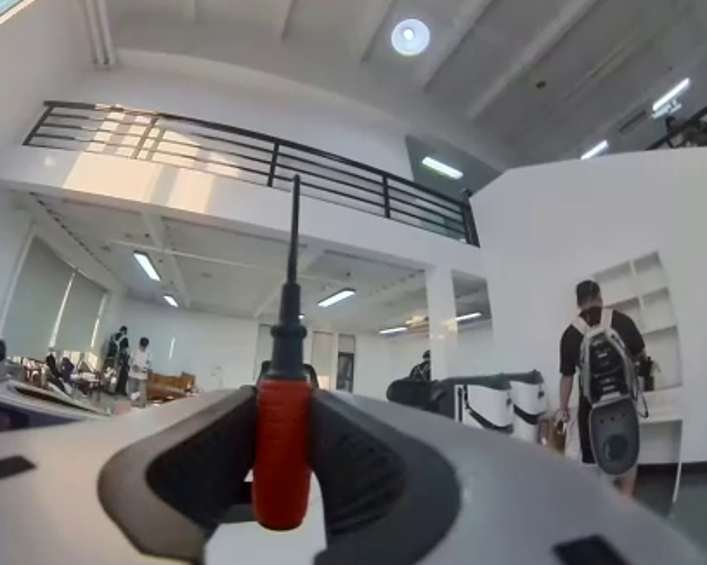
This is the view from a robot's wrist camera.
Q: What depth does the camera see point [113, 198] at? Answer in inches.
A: ~66.6 in
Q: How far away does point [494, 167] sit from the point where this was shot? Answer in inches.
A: ~205.7 in
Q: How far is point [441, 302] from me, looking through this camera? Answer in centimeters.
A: ~318.6 cm
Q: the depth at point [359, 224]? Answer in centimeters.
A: ~289.5 cm
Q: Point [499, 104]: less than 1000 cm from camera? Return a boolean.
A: true
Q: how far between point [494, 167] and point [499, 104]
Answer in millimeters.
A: ~1295 mm
